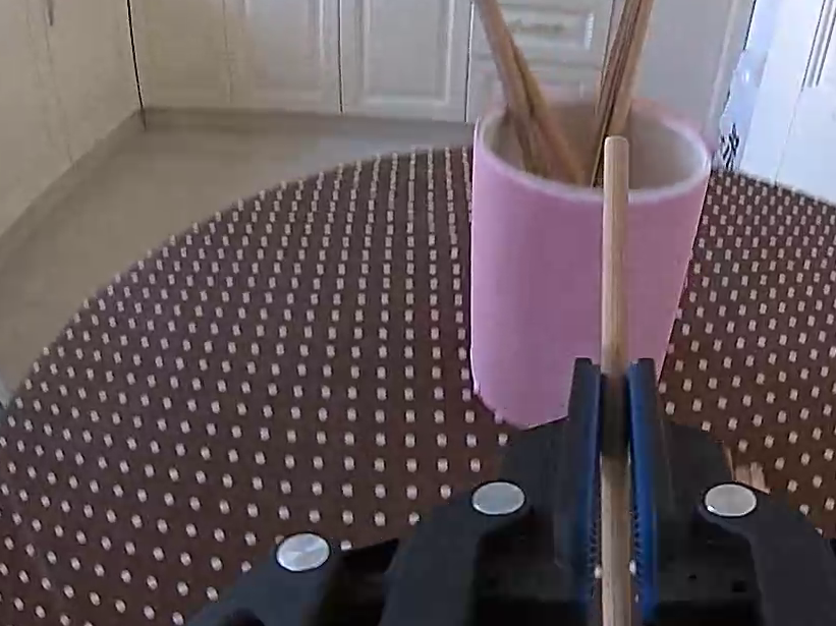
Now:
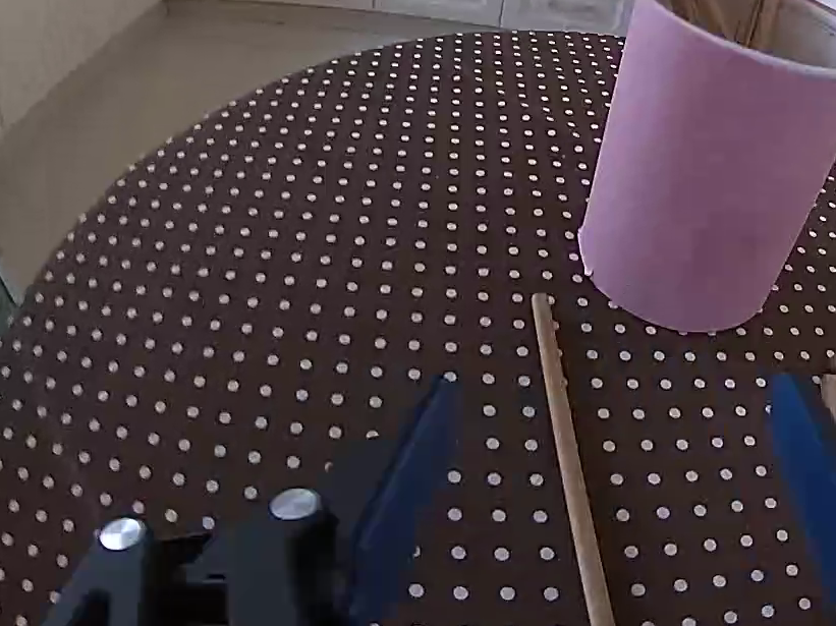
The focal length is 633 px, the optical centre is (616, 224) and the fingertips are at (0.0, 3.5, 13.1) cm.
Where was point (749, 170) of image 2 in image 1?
[583, 295]
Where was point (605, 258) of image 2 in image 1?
[485, 376]
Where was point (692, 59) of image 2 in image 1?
[514, 201]
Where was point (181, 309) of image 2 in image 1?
[127, 433]
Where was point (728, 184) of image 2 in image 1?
[567, 310]
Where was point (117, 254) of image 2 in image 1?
[74, 384]
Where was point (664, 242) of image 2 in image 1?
[525, 363]
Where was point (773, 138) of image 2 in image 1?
[597, 264]
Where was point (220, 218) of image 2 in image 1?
[159, 350]
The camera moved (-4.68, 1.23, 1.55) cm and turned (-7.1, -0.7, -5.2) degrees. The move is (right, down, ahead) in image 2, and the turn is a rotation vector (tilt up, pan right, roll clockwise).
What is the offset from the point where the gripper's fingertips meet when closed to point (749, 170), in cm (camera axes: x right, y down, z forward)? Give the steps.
Same point in image 1: (583, 295)
Lens distortion: small
Corrected for the turn = (583, 295) rotated by (7.1, 0.7, 5.2) degrees = (588, 213)
Disparity in x = 588 - 749 = -161 px
Pixels from centre = 588 - 616 = -28 px
Depth = (focal length * move right - pixels from centre * move ahead) / disparity = (633 * (-4.68) - (-28) * 1.55) / (-161) = (-2962.44 - (-43.4)) / (-161) = -2919.04 / (-161) = 18.1 cm
Right of the camera = (x - centre x) * depth / focal length = (749 - 616) * 18.1 / 633 = 3.8 cm
Down from the camera = (y - centre y) * depth / focal length = (170 - 224) * 18.1 / 633 = -1.5 cm
Offset = (right, down, depth) - fingertips = (3.8, -1.5, 18.1) - (0.0, 3.5, 13.1) = (3.8, -5.0, 5.0) cm
Is that point where the fingertips would close? no
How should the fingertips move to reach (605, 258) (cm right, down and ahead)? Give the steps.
Same point in image 1: (485, 376)
Lens distortion: small
Corrected for the turn = (485, 376) rotated by (7.1, 0.7, 5.2) degrees = (486, 283)
Disparity in x = 486 - 605 = -119 px
Pixels from centre = 486 - 616 = -130 px
Depth = (focal length * move right - pixels from centre * move ahead) / disparity = (633 * (-4.68) - (-130) * 1.55) / (-119) = (-2962.44 - (-201.5)) / (-119) = -2760.94 / (-119) = 23.2 cm
Right of the camera = (x - centre x) * depth / focal length = (605 - 616) * 23.2 / 633 = -0.4 cm
Down from the camera = (y - centre y) * depth / focal length = (258 - 224) * 23.2 / 633 = 1.2 cm
Offset = (right, down, depth) - fingertips = (-0.4, 1.2, 23.2) - (0.0, 3.5, 13.1) = (-0.4, -2.3, 10.1) cm
Is that point where the fingertips would close? no
